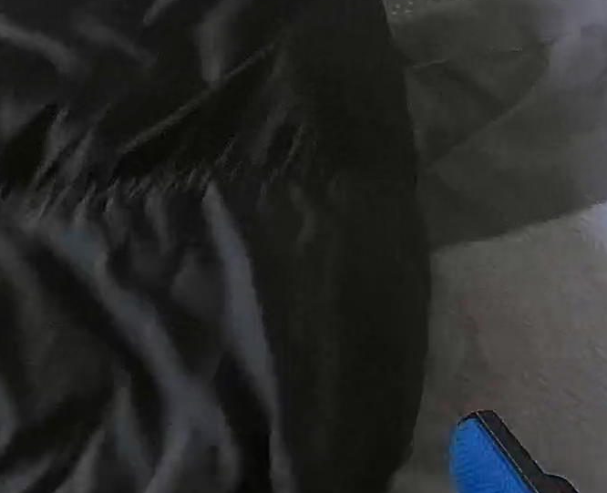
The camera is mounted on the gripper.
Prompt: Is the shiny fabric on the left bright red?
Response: No, it's black.

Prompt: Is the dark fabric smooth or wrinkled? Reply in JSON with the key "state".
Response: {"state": "wrinkled"}

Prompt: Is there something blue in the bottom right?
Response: Yes, a blue item with black edging is in the bottom right.

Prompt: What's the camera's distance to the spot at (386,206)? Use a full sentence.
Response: The camera is separated from the spot at (386,206) by 16.1cm.

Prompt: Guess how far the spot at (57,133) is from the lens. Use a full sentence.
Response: The distance from the camera to the spot at (57,133) is 15.4cm.

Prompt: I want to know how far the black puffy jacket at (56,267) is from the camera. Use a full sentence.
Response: In camera coordinates, the black puffy jacket at (56,267) has a depth of 14.0cm.

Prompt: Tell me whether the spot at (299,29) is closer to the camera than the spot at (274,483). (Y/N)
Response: N

